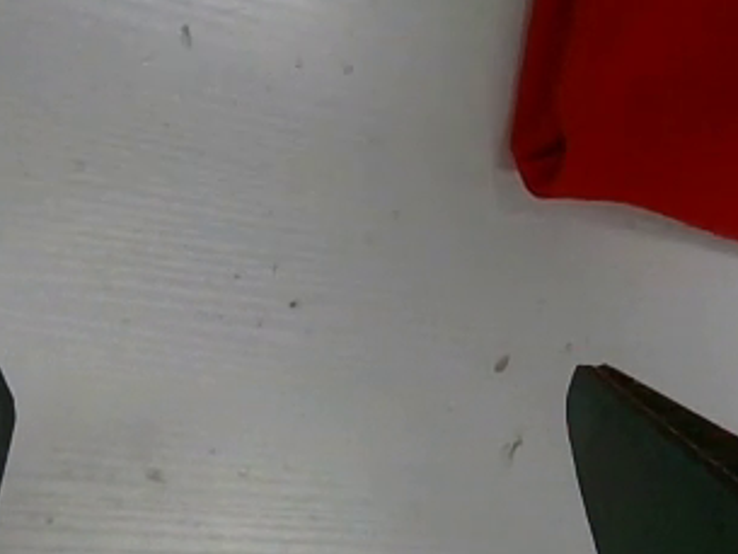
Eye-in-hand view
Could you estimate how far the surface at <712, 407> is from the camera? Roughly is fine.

Estimated at 0.33 m.

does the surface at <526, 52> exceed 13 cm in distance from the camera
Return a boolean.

true

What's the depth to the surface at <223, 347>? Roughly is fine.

The surface at <223, 347> sits about 0.24 m away.

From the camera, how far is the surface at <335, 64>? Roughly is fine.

Roughly 0.24 m.

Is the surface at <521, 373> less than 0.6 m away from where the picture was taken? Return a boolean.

true

